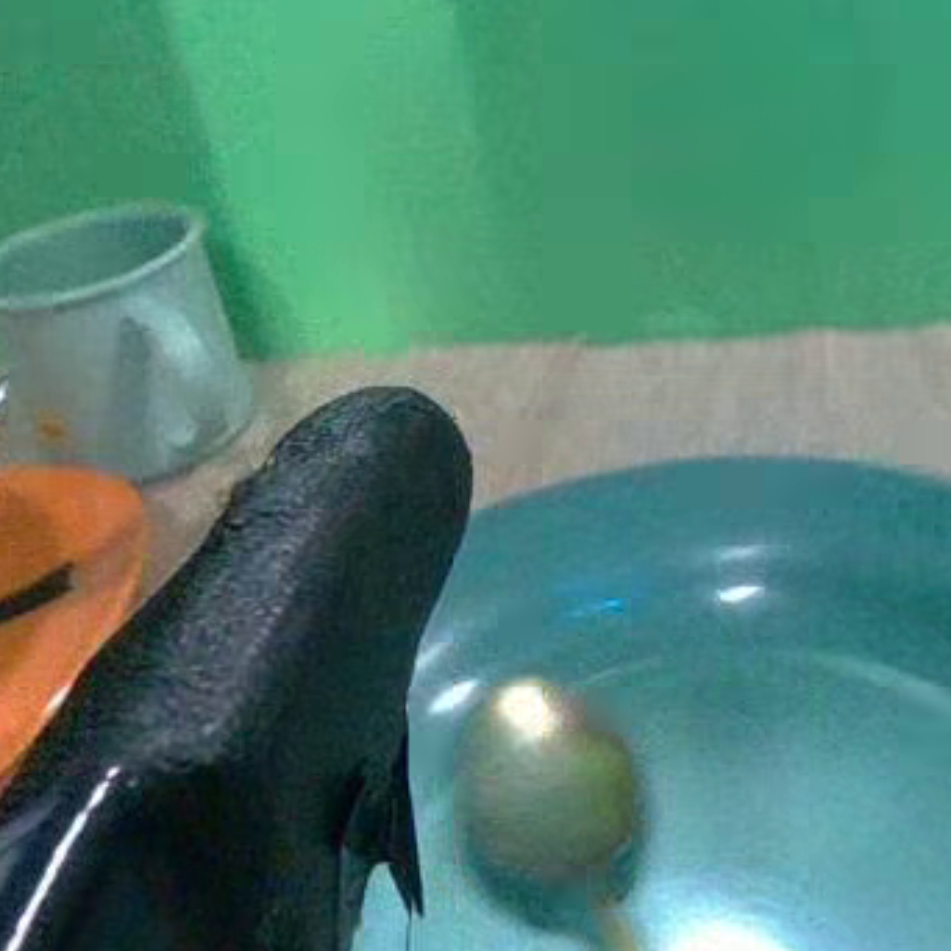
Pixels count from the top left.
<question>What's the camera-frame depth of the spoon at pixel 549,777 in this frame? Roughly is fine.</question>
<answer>24 cm, roughly.</answer>
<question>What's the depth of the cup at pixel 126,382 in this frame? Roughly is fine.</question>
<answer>38 cm, roughly.</answer>
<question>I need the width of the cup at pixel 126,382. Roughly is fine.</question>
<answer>Best guess: 7 cm.</answer>
